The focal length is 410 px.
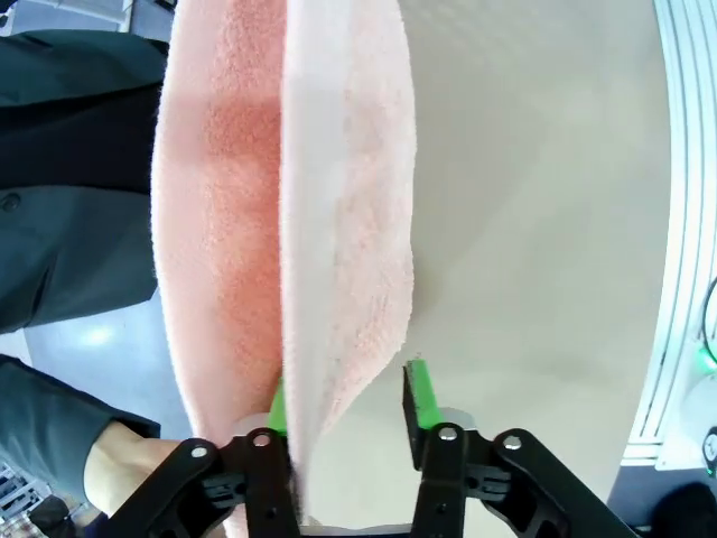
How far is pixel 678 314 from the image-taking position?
466mm

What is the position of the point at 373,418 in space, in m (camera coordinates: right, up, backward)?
(0.021, -0.178, -0.483)

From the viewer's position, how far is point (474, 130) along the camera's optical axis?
1.240ft

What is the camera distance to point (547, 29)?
0.328 metres

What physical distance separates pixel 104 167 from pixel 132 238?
10.6 cm

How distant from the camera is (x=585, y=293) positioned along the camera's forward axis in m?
0.375

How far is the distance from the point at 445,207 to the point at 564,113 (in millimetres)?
158

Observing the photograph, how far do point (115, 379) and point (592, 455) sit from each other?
7.721ft

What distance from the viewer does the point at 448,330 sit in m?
0.430

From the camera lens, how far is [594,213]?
0.356 metres

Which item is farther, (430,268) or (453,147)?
(430,268)

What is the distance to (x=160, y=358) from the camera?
5.997 feet

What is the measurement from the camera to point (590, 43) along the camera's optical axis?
31.7cm

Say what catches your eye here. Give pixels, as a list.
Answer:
- towel [337,224]

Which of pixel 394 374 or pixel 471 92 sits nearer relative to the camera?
pixel 471 92

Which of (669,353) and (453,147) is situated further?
(669,353)

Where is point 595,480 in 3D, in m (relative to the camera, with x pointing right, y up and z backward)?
(0.302, -0.259, -0.407)

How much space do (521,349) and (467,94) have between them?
271 millimetres
